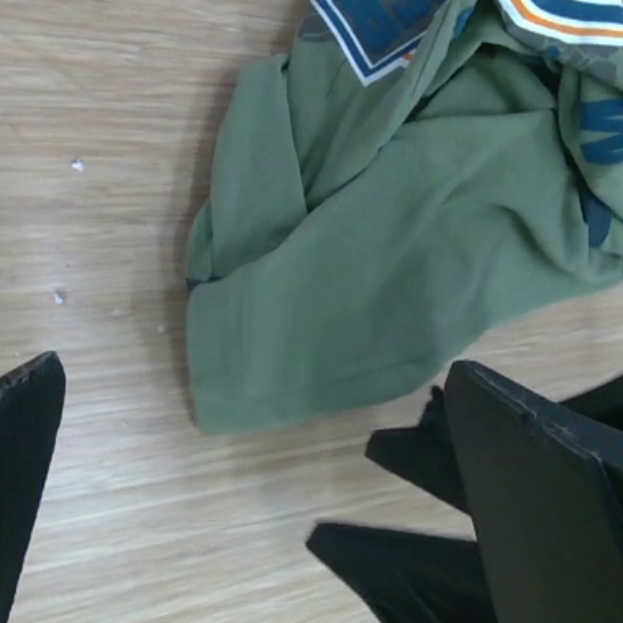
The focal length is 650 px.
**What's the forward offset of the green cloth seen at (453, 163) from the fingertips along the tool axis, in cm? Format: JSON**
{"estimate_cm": 13.7}

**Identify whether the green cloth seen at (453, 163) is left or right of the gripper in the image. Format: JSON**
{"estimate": "right"}

